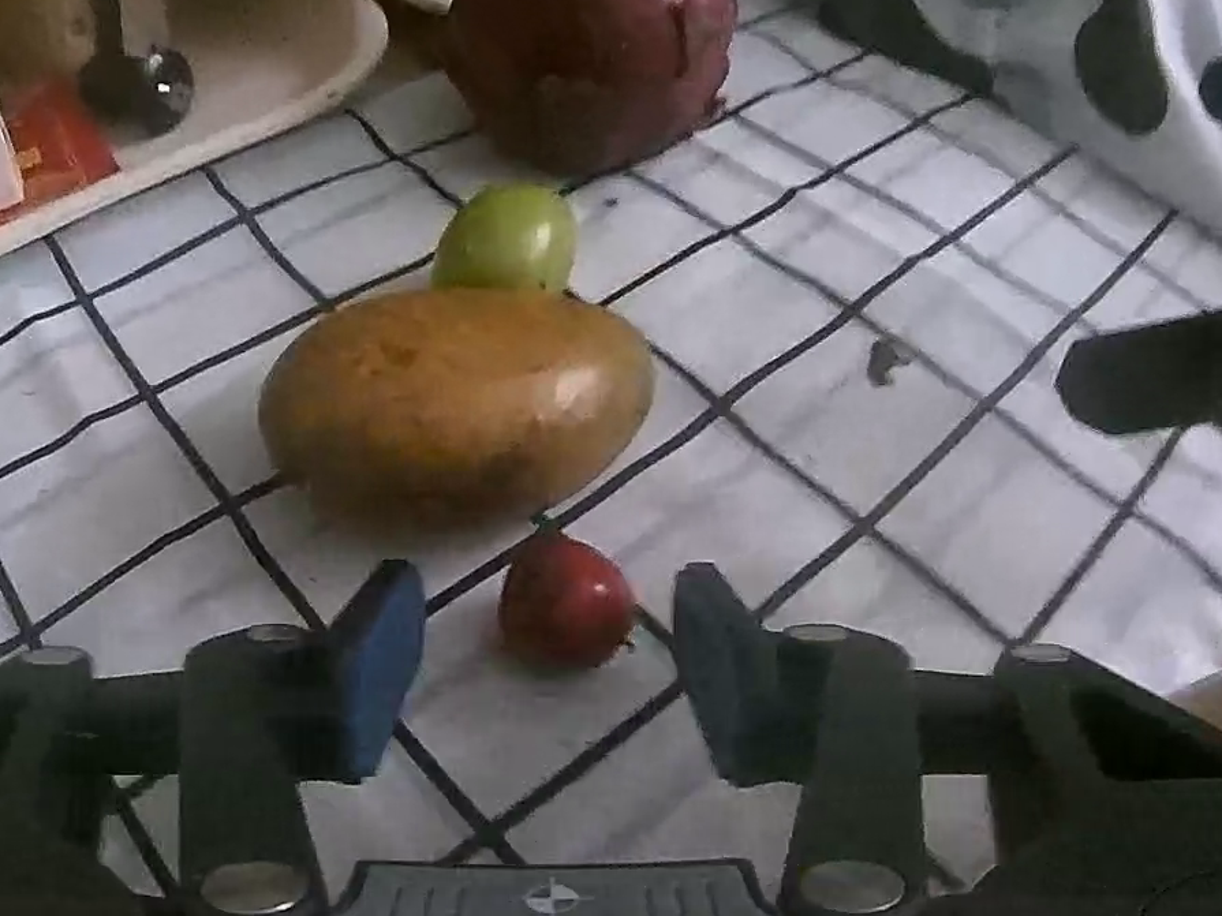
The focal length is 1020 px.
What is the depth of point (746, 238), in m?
0.250
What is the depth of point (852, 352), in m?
0.223
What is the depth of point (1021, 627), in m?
0.172
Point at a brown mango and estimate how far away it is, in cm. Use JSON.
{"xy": [455, 411], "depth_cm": 16.5}
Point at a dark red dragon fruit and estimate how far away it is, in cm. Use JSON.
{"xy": [591, 43], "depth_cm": 23.1}
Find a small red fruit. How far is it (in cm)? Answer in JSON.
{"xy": [564, 616], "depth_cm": 15.9}
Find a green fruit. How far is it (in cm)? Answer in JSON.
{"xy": [505, 240], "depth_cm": 21.3}
